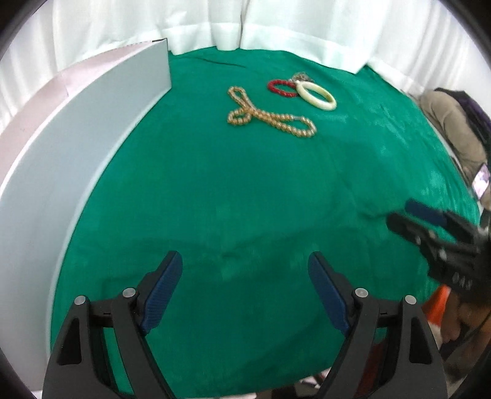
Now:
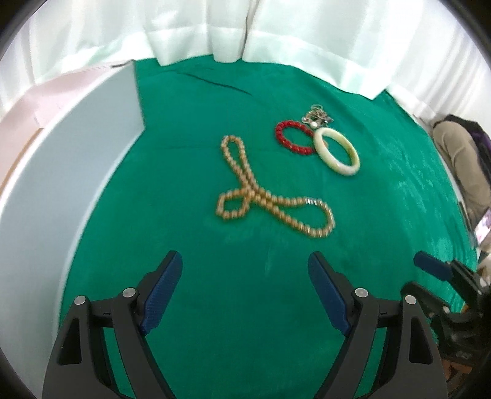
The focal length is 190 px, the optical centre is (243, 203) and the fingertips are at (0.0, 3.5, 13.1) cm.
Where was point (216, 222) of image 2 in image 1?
[227, 124]
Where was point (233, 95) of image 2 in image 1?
[234, 69]
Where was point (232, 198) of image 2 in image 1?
[238, 113]
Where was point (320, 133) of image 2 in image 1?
[301, 84]
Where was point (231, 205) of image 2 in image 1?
[237, 116]
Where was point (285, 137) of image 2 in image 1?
[275, 87]
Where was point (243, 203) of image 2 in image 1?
[246, 115]
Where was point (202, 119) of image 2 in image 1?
[213, 81]
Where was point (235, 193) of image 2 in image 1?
[240, 110]
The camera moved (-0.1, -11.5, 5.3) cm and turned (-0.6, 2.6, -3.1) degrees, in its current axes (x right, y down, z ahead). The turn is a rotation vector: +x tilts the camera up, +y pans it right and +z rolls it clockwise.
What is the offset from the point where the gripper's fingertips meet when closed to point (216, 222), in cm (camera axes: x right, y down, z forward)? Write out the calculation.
Same point in image 1: (227, 124)
Lens distortion: small
Corrected for the turn = (227, 124) rotated by (0.6, -2.6, 3.1) degrees = (223, 120)
Disparity in y = 120 - 222 = -102 px
Pixels from centre = 120 - 203 = -83 px
Depth = (focal length · move down - pixels from centre · move ahead) / disparity = (190 · (-11.5) - (-83) · 5.3) / (-102) = (-2185 - (-439.9)) / (-102) = -1745.1 / (-102) = 17.1 cm
Right of the camera = (x - centre x) · depth / focal length = (216 - 243) · 17.1 / 190 = -2.4 cm
Down from the camera = (y - centre y) · depth / focal length = (222 - 203) · 17.1 / 190 = 1.7 cm
Offset = (right, down, depth) - fingertips = (-2.4, 1.7, 17.1) - (0.0, 3.5, 13.1) = (-2.4, -1.8, 4.0) cm
Would closing now pinch that exact spot? no
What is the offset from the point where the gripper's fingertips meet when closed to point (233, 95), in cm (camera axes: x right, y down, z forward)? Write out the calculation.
Same point in image 1: (234, 69)
Lens distortion: too large to triangulate
Estimated depth ≈ 26.6 cm
Right of the camera ≈ -1.7 cm
Down from the camera ≈ -17.1 cm
Offset = (right, down, depth) - fingertips = (-1.7, -17.1, 26.6) - (0.0, 3.5, 13.1) = (-1.7, -20.6, 13.5) cm
Would closing now pinch that exact spot? no
